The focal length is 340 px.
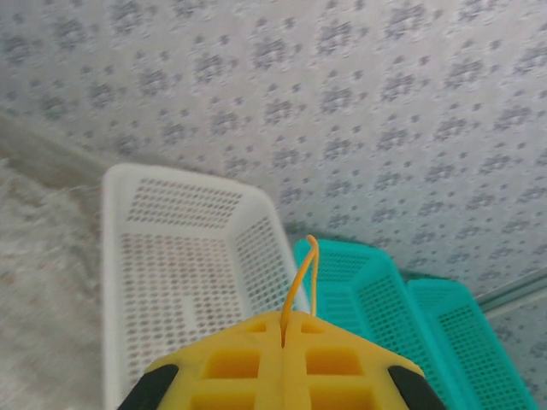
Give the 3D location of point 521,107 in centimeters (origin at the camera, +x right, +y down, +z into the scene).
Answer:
(35.6, -14.4, 48.4)

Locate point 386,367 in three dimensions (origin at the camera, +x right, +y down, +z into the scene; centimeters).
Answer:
(2.0, 3.0, 6.2)

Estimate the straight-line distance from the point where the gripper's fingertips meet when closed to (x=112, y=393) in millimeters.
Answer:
274

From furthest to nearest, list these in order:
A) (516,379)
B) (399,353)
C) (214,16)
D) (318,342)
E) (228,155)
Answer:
(516,379)
(399,353)
(228,155)
(214,16)
(318,342)

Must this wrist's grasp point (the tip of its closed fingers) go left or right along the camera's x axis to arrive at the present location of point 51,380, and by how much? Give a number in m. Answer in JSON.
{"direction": "left", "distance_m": 0.240}

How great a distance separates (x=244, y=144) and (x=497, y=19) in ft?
1.237

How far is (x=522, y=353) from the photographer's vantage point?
0.741 m

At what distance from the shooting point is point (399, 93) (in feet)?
1.568

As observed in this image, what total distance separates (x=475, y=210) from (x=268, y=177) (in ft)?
1.307

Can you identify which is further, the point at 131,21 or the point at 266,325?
the point at 131,21

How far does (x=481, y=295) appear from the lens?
0.831 metres

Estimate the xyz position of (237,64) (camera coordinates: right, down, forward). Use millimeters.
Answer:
(-56, -193, 458)

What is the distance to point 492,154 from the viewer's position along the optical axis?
543 millimetres

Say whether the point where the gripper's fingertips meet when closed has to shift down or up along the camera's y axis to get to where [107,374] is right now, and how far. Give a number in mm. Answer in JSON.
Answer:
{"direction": "down", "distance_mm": 114}

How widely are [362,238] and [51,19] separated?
624 millimetres

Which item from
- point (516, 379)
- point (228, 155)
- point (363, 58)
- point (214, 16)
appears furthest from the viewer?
point (516, 379)

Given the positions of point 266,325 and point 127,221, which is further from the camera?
point 127,221

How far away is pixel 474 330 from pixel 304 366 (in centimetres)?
87.2

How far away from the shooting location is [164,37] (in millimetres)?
437

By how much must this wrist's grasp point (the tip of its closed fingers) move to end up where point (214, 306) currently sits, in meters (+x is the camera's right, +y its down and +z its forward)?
(-0.096, 0.117, 0.412)

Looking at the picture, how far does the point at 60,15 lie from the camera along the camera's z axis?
423 millimetres

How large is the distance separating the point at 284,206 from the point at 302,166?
9.9cm

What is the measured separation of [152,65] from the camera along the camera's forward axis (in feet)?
1.521

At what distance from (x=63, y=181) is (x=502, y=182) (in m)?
0.715

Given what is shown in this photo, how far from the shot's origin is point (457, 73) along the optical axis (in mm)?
454

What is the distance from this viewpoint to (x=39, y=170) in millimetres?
479

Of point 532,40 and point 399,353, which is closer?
point 532,40
